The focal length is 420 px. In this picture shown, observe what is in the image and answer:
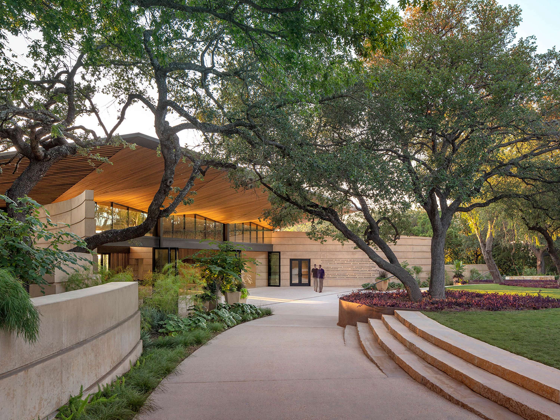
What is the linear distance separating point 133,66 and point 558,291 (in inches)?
691

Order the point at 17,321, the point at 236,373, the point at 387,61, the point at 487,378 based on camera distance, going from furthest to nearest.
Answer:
the point at 387,61
the point at 236,373
the point at 487,378
the point at 17,321

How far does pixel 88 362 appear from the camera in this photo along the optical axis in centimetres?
437

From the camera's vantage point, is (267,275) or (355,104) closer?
(355,104)

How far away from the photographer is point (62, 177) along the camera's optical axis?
1320cm

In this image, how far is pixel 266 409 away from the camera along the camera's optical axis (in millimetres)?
4588

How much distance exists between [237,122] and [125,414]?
6531mm

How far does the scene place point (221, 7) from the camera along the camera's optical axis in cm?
602

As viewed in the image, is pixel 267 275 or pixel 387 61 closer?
pixel 387 61

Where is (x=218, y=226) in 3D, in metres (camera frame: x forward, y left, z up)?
(27.93, 4.11, -1.09)

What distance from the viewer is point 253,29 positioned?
19.8 feet

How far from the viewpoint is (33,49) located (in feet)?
25.9

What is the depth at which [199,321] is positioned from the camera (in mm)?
10168

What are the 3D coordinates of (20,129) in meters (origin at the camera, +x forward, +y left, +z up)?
(8.37, 5.26, 1.63)

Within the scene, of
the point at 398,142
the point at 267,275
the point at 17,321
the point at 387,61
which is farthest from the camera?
the point at 267,275

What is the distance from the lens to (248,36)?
6.50m

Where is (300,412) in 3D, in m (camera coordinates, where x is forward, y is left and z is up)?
(4.48, -0.22, -2.17)

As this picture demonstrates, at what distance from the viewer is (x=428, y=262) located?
116 feet

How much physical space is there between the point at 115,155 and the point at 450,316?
9.69 meters

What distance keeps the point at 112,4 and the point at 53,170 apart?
7.81 metres

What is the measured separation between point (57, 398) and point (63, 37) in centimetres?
639

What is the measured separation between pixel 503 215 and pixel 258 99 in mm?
16446

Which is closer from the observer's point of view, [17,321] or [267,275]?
[17,321]
